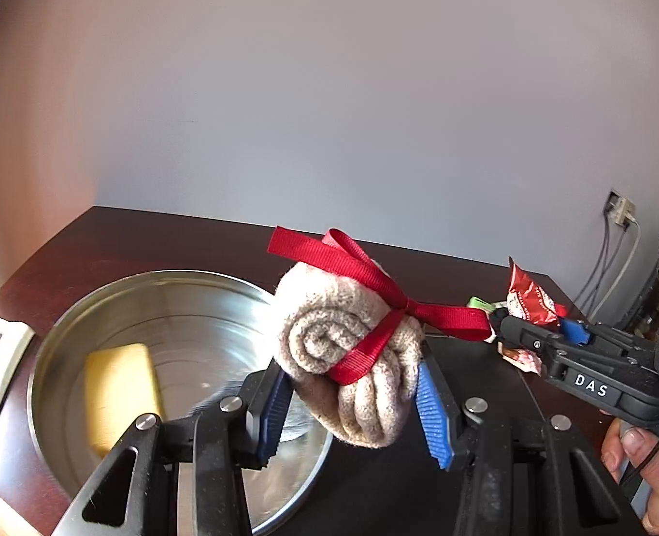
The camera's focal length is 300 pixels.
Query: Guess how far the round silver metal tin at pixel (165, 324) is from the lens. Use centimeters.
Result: 29.2
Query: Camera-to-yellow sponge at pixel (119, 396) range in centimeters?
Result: 17.9
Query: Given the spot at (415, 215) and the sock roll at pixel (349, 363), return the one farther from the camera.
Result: spot at (415, 215)
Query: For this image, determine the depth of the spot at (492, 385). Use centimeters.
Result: 31.6
